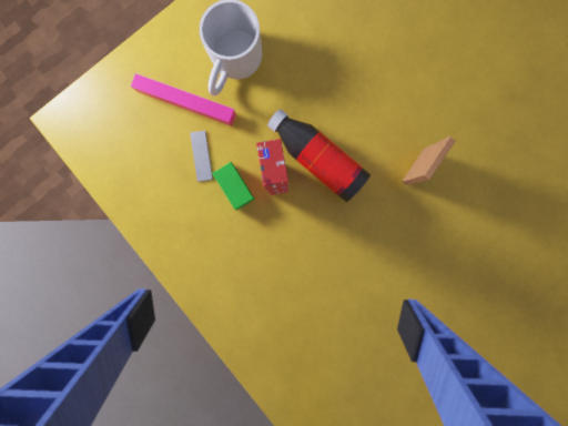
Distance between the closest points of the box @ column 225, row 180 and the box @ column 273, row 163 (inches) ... 1.0
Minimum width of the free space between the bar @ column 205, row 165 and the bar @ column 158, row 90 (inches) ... 0.8
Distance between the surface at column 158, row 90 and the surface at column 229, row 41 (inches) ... 5.1
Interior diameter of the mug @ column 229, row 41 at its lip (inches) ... 2.8
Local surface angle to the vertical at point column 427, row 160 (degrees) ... 1
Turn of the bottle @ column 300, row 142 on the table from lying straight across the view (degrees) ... 40
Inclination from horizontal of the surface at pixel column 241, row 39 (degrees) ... 0
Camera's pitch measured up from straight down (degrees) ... 1
